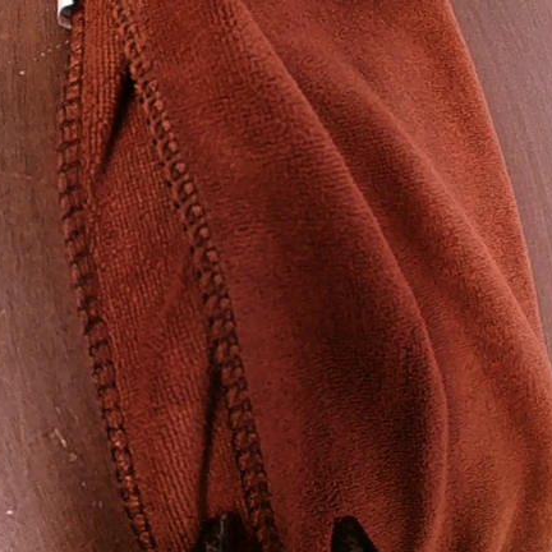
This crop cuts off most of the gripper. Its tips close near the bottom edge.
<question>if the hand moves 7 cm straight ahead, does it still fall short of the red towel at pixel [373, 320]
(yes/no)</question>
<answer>no</answer>
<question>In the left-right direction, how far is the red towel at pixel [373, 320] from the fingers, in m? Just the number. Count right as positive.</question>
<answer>+0.021</answer>
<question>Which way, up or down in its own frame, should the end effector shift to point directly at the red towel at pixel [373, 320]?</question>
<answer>up</answer>
